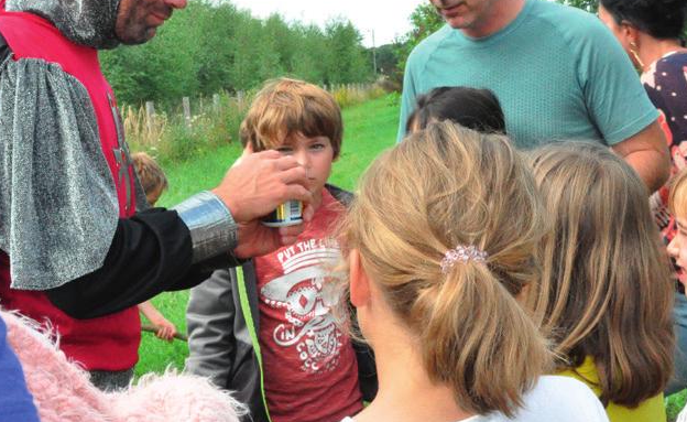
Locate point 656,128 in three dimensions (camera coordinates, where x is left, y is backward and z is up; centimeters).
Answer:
(-114, -324, 30)

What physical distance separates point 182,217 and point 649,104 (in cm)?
178

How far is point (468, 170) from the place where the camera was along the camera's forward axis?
62.6 inches

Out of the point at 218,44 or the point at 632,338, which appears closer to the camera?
the point at 632,338

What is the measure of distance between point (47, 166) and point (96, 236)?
0.71 ft

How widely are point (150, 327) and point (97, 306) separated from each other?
339 centimetres

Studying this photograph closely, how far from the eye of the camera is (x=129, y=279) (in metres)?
2.27

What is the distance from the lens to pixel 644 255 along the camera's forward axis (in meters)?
2.24

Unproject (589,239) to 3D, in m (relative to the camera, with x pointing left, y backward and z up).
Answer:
(-0.61, -2.23, -0.07)

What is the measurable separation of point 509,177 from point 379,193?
0.78 feet

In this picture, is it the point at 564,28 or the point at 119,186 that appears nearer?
the point at 119,186

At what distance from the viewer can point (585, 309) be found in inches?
86.2

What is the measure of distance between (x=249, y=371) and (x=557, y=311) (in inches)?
50.4

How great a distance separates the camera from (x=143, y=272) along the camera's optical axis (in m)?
2.29

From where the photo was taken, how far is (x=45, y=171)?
2202 mm

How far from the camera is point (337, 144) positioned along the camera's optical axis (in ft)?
11.2

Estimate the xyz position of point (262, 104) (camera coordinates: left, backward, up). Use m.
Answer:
(0.30, -3.24, 0.39)

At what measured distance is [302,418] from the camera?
313 cm

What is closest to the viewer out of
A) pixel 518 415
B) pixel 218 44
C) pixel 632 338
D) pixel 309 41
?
pixel 518 415

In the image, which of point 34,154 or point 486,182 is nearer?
point 486,182

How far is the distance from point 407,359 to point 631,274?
899 millimetres

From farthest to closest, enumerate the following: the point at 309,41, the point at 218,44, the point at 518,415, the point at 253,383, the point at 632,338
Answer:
the point at 309,41 → the point at 218,44 → the point at 253,383 → the point at 632,338 → the point at 518,415

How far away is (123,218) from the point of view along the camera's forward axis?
234 cm
